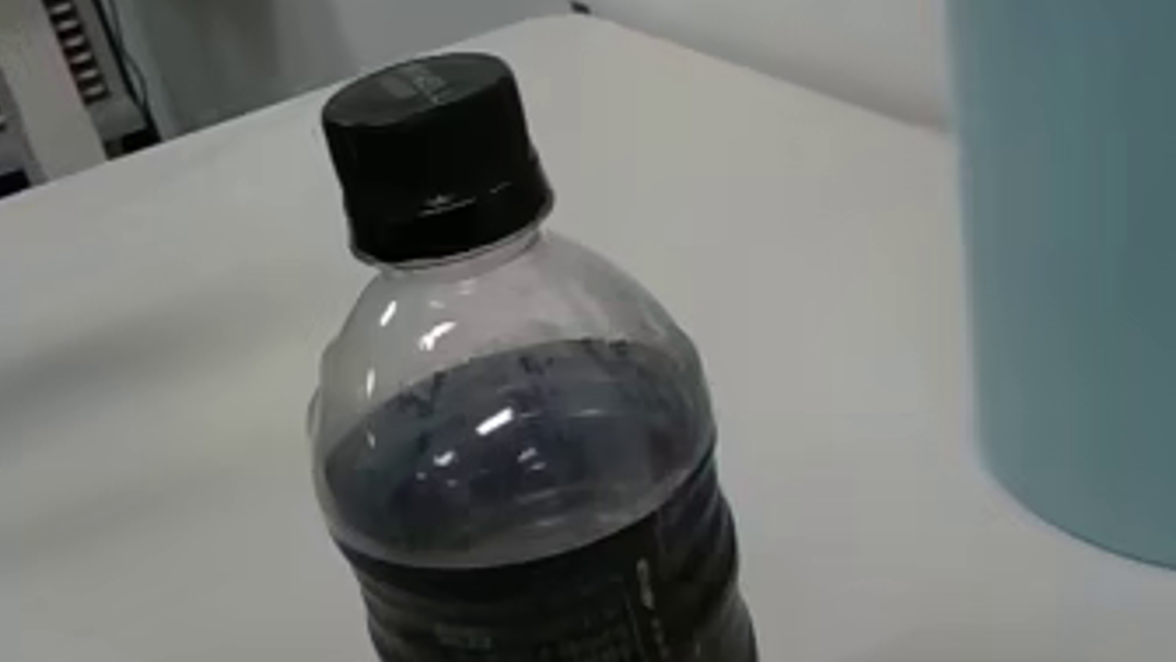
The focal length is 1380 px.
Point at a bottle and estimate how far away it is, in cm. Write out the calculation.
Position in the image: (530, 506)
Edge pixels: (358, 570), (722, 501)
Size in pixels = √((722 − 358)² + (570 − 501)²) = 370 px
Physical size ≈ 6.1 cm
Depth = focal length × physical size / size in pixels = 1380 × 6.1 / 370 = 22.8 cm
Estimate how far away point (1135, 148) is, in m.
0.30
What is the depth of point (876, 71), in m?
0.67
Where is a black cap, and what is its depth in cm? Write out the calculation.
Position in the image: (425, 155)
Edge pixels: (341, 187), (525, 129)
Size in pixels = √((525 − 341)² + (187 − 129)²) = 193 px
Physical size ≈ 2.8 cm
Depth = focal length × physical size / size in pixels = 1380 × 2.8 / 193 = 20.0 cm
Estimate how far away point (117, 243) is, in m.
0.70
